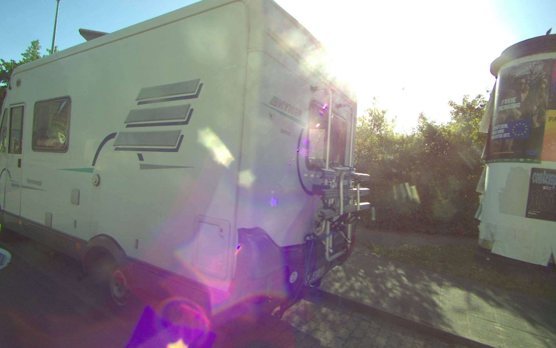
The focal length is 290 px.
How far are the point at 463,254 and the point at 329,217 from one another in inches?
225

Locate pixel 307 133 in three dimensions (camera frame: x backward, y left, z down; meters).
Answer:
(-2.44, -0.24, -0.40)

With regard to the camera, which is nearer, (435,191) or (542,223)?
(542,223)

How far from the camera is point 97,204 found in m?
2.80

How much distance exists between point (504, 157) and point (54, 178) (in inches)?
281

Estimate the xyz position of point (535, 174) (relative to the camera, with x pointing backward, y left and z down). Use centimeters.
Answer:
(-494, -443, -12)

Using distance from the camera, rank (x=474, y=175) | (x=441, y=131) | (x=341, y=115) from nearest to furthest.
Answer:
1. (x=341, y=115)
2. (x=474, y=175)
3. (x=441, y=131)

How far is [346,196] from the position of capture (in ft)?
8.08

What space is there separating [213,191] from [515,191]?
5651 mm

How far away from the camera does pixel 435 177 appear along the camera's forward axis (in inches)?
376

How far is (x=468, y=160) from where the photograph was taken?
378 inches

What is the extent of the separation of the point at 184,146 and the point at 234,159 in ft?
1.62

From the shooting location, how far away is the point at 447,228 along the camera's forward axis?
344 inches

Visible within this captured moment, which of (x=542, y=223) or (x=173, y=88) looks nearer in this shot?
(x=173, y=88)

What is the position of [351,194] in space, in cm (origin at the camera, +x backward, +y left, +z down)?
(-266, -67, 11)

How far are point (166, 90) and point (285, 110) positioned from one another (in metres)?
0.99

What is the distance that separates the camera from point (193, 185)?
6.95 feet

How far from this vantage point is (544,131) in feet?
16.0

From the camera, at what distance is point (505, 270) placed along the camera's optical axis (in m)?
5.10

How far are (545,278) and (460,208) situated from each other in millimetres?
4185

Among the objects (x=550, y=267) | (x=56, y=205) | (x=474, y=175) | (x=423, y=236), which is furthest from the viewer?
(x=474, y=175)

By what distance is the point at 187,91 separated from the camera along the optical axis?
2.18 meters
